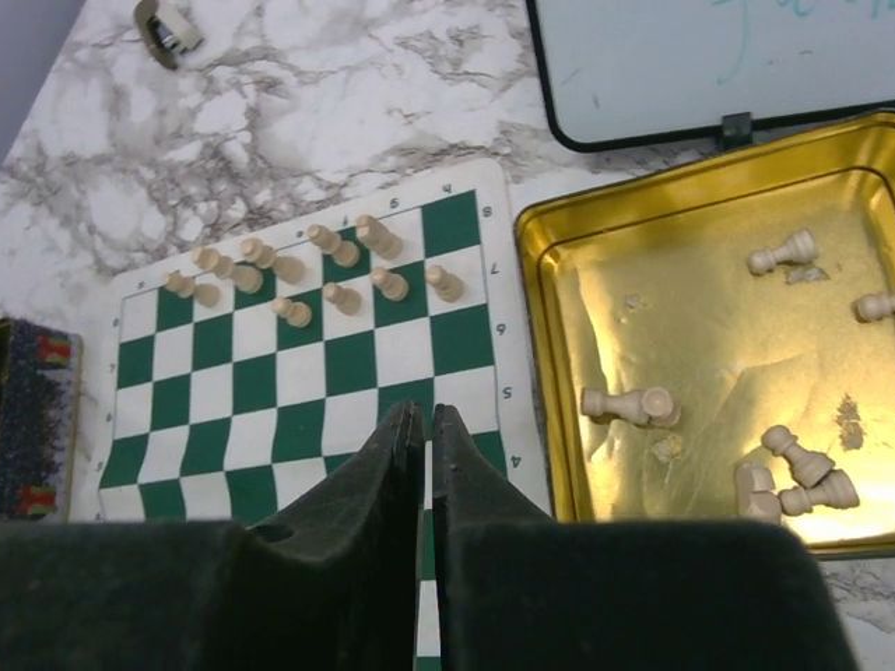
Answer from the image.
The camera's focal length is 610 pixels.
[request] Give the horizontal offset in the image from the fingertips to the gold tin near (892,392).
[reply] 20 centimetres right
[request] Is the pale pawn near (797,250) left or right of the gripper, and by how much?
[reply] 17 centimetres right
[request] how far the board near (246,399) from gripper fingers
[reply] about 28 centimetres
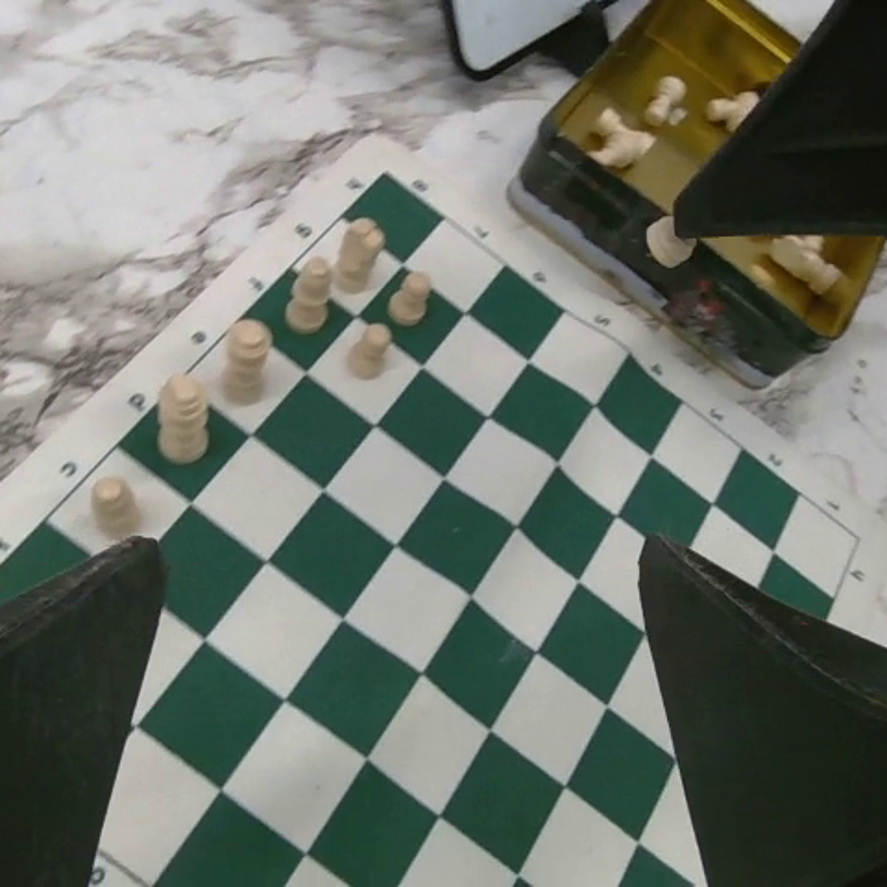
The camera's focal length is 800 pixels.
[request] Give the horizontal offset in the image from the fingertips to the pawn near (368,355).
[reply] 2 centimetres left
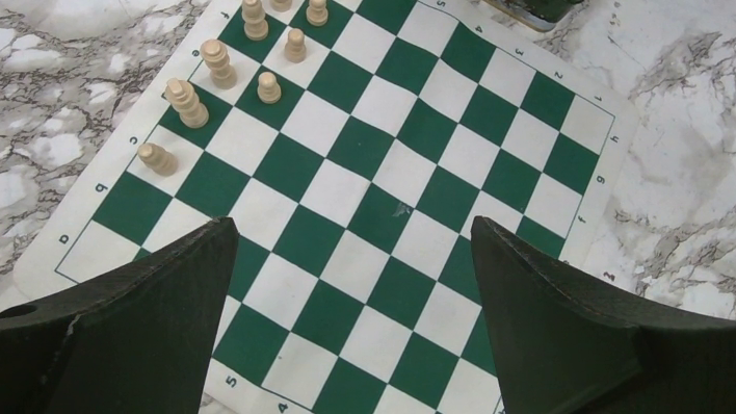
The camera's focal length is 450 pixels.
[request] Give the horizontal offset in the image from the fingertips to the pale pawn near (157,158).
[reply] 12 centimetres left
